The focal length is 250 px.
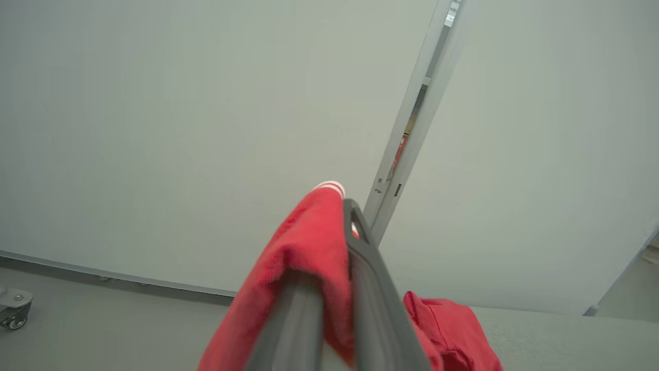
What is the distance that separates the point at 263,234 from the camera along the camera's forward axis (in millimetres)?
656

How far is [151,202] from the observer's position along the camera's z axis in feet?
1.95

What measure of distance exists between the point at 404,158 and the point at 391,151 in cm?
4.1

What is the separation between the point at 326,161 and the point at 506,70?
0.46 meters

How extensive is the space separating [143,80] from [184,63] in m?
0.09

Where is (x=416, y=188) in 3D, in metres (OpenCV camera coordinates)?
(0.230, 0.009, 0.661)

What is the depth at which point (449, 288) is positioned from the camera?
79.4 cm

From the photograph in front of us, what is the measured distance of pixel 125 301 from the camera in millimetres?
655

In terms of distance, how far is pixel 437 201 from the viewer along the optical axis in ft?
2.23

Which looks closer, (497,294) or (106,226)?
(106,226)

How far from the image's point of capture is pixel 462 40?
0.53 meters

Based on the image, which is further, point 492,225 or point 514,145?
point 492,225

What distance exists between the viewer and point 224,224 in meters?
0.63

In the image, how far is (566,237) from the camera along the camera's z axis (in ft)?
2.54

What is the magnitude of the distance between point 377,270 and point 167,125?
60.6 cm

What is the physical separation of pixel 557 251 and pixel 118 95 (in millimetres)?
1275

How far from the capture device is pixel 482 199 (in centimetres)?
69.2

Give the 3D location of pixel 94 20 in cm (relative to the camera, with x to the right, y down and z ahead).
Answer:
(-44.2, -31.0, 44.7)

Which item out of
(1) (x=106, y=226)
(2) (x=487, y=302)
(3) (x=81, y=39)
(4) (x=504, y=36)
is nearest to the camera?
(3) (x=81, y=39)

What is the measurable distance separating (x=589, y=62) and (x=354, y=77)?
574 mm

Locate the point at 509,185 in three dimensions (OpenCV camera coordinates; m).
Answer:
(0.498, 0.001, 0.685)

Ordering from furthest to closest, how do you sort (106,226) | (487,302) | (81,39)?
(487,302), (106,226), (81,39)

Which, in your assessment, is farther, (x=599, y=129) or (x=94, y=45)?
(x=599, y=129)
